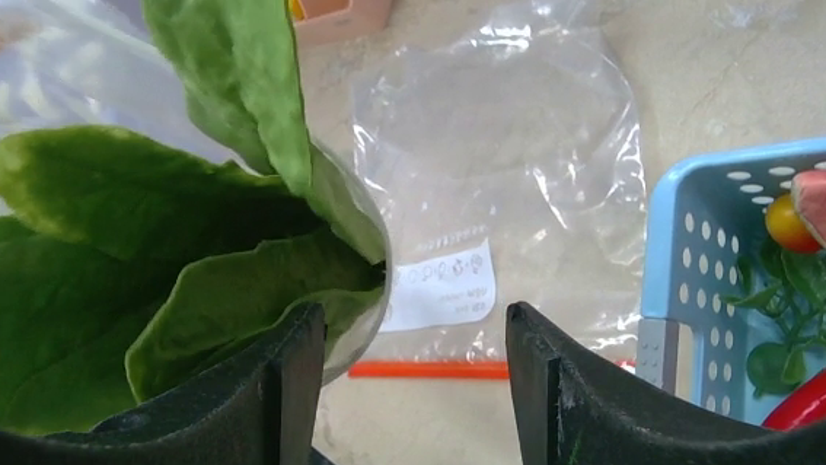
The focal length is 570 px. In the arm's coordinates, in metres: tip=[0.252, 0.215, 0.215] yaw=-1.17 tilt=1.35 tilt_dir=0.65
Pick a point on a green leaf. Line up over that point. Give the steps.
Green leaf: pixel (203, 299)
Where the gripper would land: (716, 379)
Gap right in the picture ≈ -0.007 m
Gap up in the picture ≈ -0.006 m, after correcting for the viewing angle (in raw pixels, the point is above the landing spot)
Picture right, in the arm's axes = (cos(yaw), sin(yaw)) = (cos(-1.17), sin(-1.17)) = (0.390, -0.921)
Picture up, in the arm's axes = (-sin(yaw), cos(yaw)) = (0.921, 0.390)
Move = gap right × picture right + gap up × picture up = -0.007 × (0.390, -0.921) + (-0.006) × (0.921, 0.390) = (-0.008, 0.004) m
Goal = tip + move = (0.252, 0.215) + (-0.008, 0.004) = (0.244, 0.219) m
Length of the move = √((-0.008)² + 0.004²) = 0.009 m
Lined up before moving (within 0.02 m)? 0.009 < 0.02, so yes
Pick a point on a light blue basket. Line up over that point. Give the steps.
Light blue basket: pixel (711, 200)
Where the gripper would land: (716, 379)
Gap right in the picture ≈ 0.033 m
Gap up in the picture ≈ 0.065 m
Picture right, in the arm's axes = (cos(yaw), sin(yaw)) = (cos(-1.17), sin(-1.17)) = (0.390, -0.921)
Picture up, in the arm's axes = (-sin(yaw), cos(yaw)) = (0.921, 0.390)
Move = gap right × picture right + gap up × picture up = 0.033 × (0.390, -0.921) + 0.065 × (0.921, 0.390) = (0.073, -0.005) m
Goal = tip + move = (0.252, 0.215) + (0.073, -0.005) = (0.325, 0.210) m
Length of the move = √(0.073² + (-0.005)²) = 0.073 m
Lined up before moving (within 0.02 m)? 0.073 ≥ 0.02, so no
